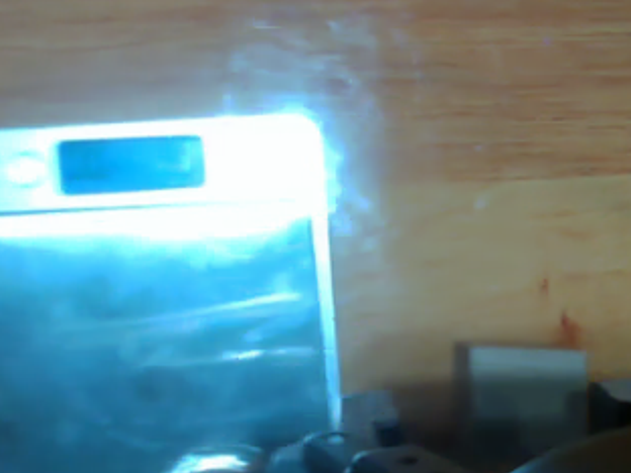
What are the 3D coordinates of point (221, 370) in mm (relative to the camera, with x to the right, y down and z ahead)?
(-26, 37, 256)

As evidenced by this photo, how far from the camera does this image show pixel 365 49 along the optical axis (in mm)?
271

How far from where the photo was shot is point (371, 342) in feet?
0.883

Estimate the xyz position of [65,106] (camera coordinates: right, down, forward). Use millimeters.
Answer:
(-74, -39, 271)

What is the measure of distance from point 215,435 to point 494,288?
0.297 ft

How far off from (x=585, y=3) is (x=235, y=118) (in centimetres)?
11.0

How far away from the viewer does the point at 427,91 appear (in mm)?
270

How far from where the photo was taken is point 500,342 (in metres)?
0.269

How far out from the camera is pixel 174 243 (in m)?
0.257

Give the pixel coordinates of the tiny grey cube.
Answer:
(522, 383)

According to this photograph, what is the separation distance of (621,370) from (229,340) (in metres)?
0.115

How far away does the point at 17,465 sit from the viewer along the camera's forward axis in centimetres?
25.5

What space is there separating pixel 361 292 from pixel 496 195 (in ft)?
0.162

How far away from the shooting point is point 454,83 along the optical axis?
270mm

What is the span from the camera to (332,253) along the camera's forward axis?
10.62 inches
